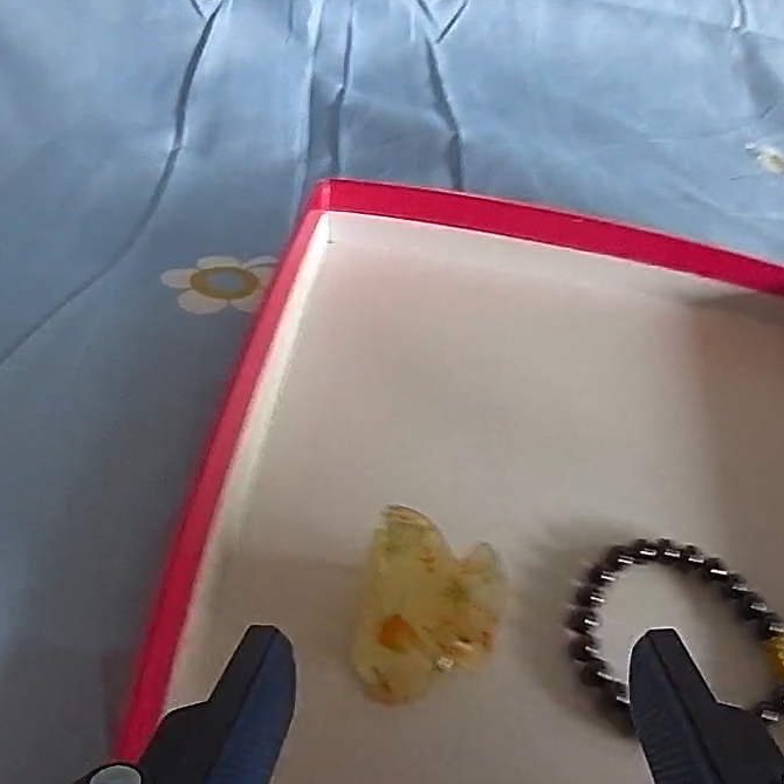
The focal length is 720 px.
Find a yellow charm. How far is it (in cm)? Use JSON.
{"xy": [433, 606], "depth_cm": 15.9}
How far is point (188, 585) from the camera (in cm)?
15.5
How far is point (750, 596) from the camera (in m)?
0.194
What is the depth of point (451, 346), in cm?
24.1
